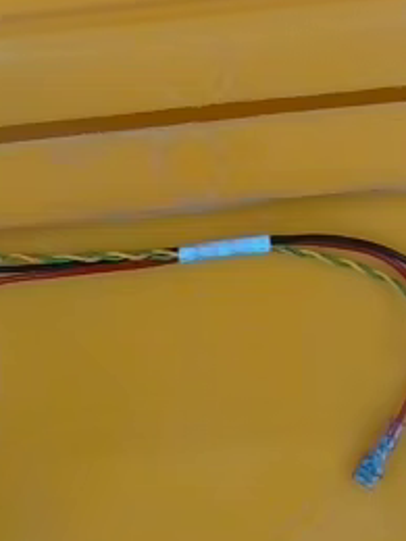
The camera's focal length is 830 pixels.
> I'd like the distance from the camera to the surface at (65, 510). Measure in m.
0.24
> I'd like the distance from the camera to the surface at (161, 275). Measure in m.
0.22
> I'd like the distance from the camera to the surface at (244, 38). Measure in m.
0.14
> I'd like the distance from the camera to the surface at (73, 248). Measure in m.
0.22
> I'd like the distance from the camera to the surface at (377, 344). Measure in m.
0.23
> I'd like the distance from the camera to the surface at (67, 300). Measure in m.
0.22
